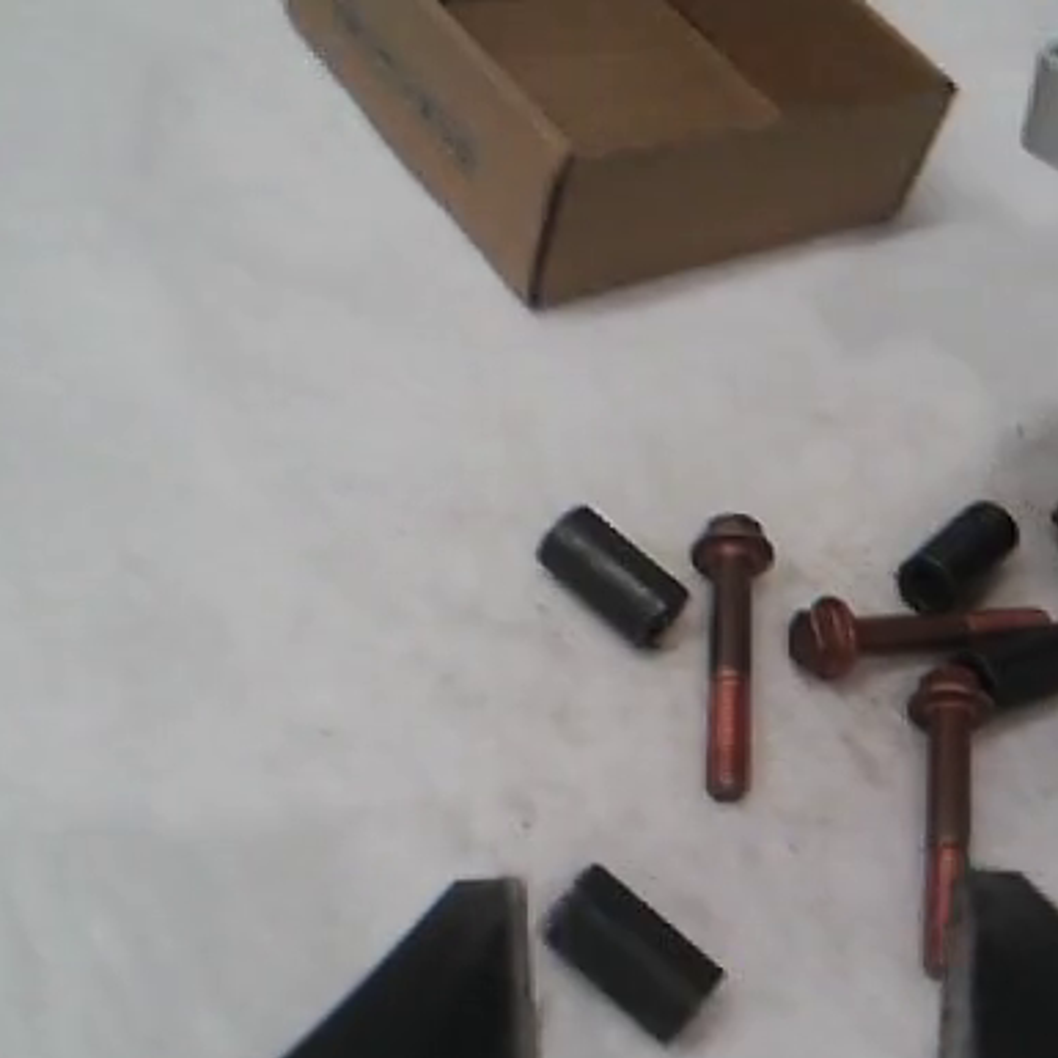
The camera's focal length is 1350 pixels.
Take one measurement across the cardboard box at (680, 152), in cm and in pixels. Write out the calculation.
Real span ≈ 16.4 cm
Edges: (397, 152), (924, 152)
Span in the image = 924 - 397 = 527 px
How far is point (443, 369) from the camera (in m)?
0.36
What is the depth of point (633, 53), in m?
0.48
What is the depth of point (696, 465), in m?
0.36
